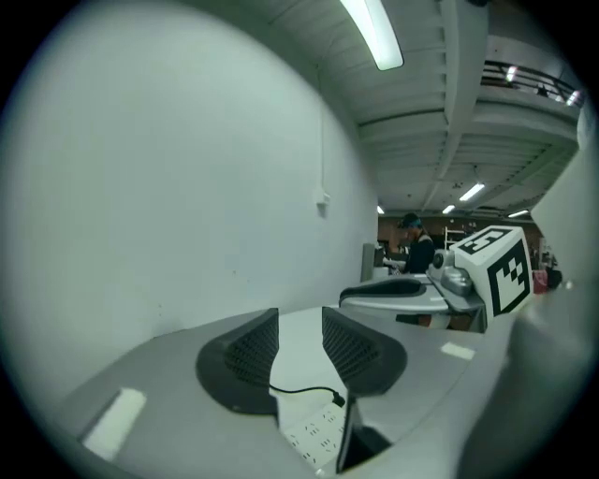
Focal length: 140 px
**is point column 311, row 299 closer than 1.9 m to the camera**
yes

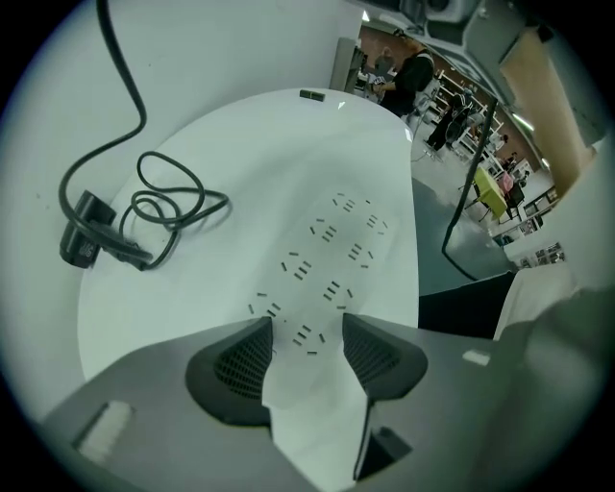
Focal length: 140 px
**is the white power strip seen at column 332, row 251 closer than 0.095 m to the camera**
no

